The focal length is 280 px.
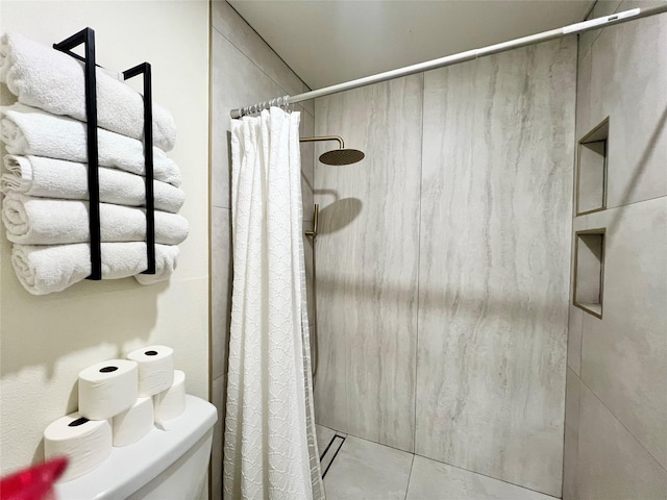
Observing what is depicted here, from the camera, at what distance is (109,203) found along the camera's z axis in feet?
2.16

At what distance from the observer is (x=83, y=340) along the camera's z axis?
68 cm

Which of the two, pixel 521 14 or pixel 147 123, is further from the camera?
pixel 521 14

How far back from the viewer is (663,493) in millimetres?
650

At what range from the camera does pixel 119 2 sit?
741mm

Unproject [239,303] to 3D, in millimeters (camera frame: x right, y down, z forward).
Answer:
(-356, 203, 1042)

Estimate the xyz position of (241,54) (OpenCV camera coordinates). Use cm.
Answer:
(-38, -81, 115)

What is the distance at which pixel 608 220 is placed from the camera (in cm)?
94

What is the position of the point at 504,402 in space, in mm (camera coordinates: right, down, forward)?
(827, 736, 1330)

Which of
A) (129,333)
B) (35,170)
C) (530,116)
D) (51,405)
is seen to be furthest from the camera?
(530,116)

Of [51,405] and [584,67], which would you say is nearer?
[51,405]

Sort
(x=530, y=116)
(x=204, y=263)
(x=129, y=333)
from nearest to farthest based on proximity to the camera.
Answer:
(x=129, y=333)
(x=204, y=263)
(x=530, y=116)

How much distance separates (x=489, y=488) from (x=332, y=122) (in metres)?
2.06

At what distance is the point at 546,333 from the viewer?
1267 mm

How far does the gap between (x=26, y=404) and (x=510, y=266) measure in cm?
168

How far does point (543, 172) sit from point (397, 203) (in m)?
0.66

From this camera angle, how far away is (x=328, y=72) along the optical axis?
1.54m

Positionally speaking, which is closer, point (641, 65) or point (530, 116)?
point (641, 65)

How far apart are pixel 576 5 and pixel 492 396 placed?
1677 millimetres

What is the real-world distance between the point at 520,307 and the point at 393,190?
2.77 ft

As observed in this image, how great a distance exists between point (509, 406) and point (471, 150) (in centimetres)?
126

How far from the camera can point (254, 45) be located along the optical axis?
1.22 m

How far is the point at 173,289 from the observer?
90 cm
